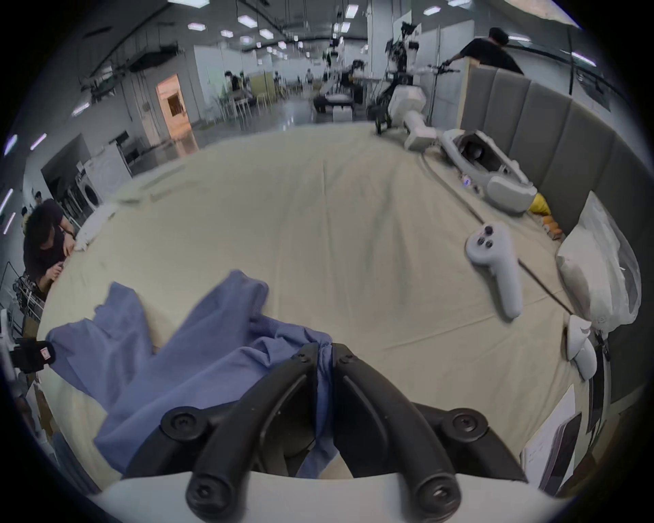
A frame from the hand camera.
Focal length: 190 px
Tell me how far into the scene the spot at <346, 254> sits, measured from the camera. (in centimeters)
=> 22.7 cm.
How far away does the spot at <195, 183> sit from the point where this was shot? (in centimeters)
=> Around 38.8 cm.
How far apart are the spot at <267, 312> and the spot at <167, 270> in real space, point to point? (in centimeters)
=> Estimated: 18.3 cm.
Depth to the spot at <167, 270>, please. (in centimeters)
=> 22.3 cm.
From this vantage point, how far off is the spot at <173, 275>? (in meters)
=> Roughly 0.218 m from the viewpoint.
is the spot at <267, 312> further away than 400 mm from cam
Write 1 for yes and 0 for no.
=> 0
